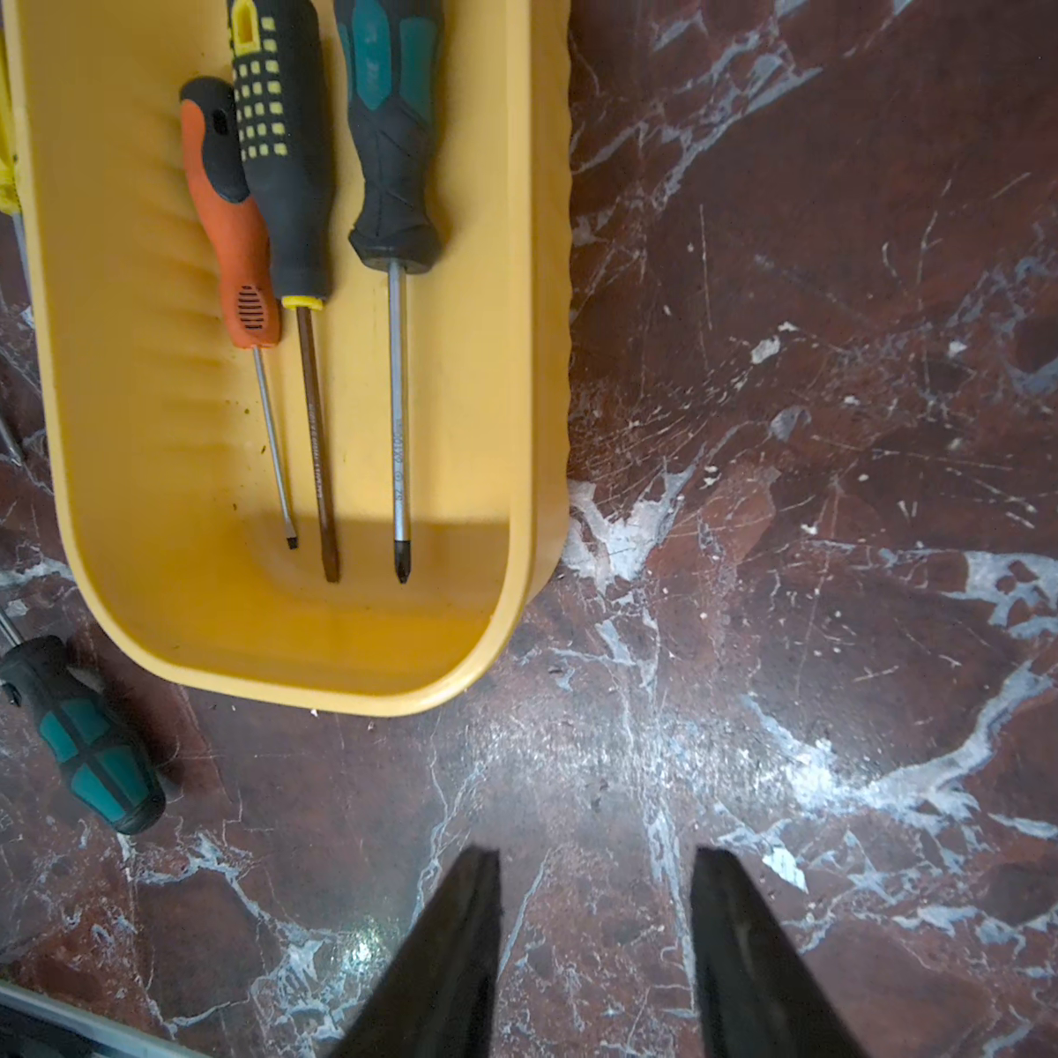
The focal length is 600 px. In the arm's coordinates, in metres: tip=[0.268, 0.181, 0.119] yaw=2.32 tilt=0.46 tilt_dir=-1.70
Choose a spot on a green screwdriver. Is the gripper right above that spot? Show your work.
Green screwdriver: pixel (85, 743)
Going straight down, the gripper lands at: (697, 651)
Offset right in the image ≈ -0.266 m
Offset up in the image ≈ -0.057 m
Image right, in the arm's axes = (cos(yaw), sin(yaw)) = (cos(2.32), sin(2.32)) = (-0.681, 0.732)
Image up, in the arm's axes = (-sin(yaw), cos(yaw)) = (-0.732, -0.681)
Move = offset right × image right + offset up × image up = -0.266 × (-0.681, 0.732) + (-0.057) × (-0.732, -0.681) = (0.223, -0.156) m
Target = tip + move = (0.268, 0.181) + (0.223, -0.156) = (0.491, 0.025) m
Length of the move = √(0.223² + (-0.156)²) = 0.272 m
Lined up (within 0.02 m)? 0.272 ≥ 0.02, so no
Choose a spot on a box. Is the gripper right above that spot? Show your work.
Box: pixel (152, 411)
Going straight down, the gripper lands at: (697, 651)
Offset right in the image ≈ -0.187 m
Offset up in the image ≈ 0.077 m
Image right, in the arm's axes = (cos(yaw), sin(yaw)) = (cos(2.32), sin(2.32)) = (-0.681, 0.732)
Image up, in the arm's axes = (-sin(yaw), cos(yaw)) = (-0.732, -0.681)
Move = offset right × image right + offset up × image up = -0.187 × (-0.681, 0.732) + 0.077 × (-0.732, -0.681) = (0.071, -0.189) m
Target = tip + move = (0.268, 0.181) + (0.071, -0.189) = (0.339, -0.008) m
Length of the move = √(0.071² + (-0.189)²) = 0.202 m
Lined up (within 0.02 m)? 0.202 ≥ 0.02, so no
